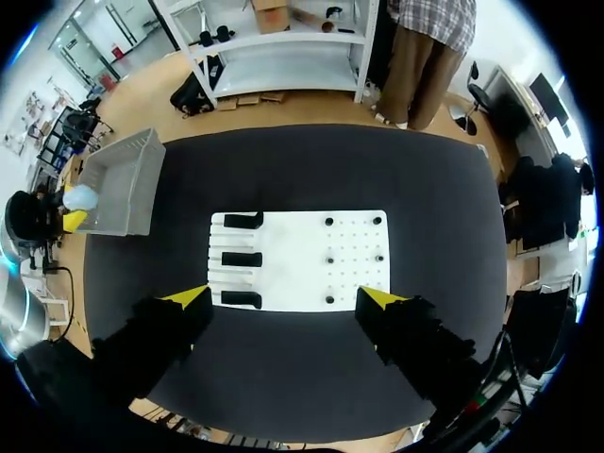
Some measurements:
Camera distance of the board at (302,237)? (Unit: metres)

0.309 metres.

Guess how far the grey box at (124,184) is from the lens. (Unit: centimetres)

39.0 centimetres.

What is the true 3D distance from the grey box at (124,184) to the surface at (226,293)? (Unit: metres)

0.422 metres.

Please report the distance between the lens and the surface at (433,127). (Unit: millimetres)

1154 millimetres.

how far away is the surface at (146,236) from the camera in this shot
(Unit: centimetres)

33.9 centimetres.

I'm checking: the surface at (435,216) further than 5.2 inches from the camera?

Yes.

